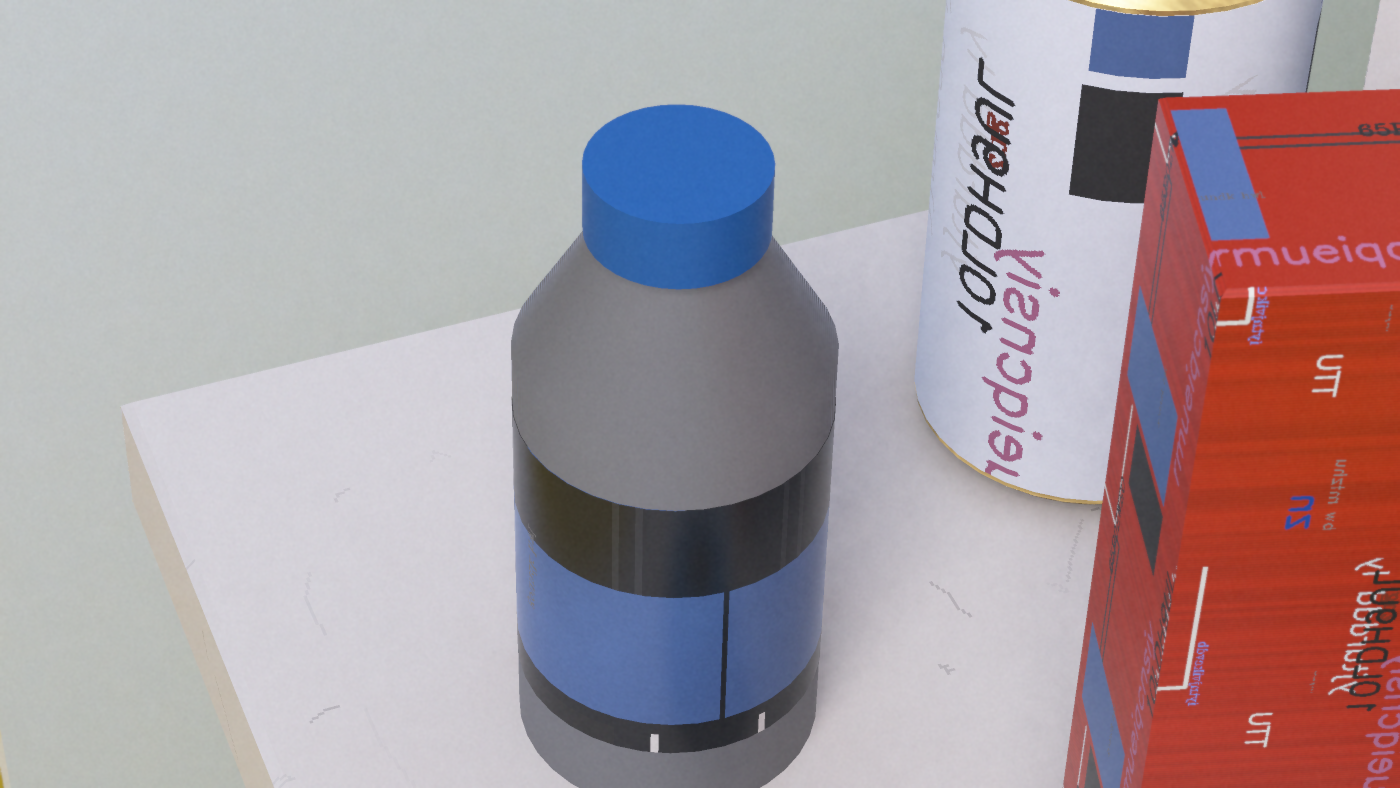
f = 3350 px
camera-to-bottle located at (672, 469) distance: 526 millimeters
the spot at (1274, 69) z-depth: 576 millimeters
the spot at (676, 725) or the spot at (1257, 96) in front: the spot at (1257, 96)
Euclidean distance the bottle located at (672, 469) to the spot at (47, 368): 462 millimeters
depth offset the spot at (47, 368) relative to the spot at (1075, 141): 372 millimeters
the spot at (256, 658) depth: 605 millimeters
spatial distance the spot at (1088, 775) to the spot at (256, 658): 175 millimeters
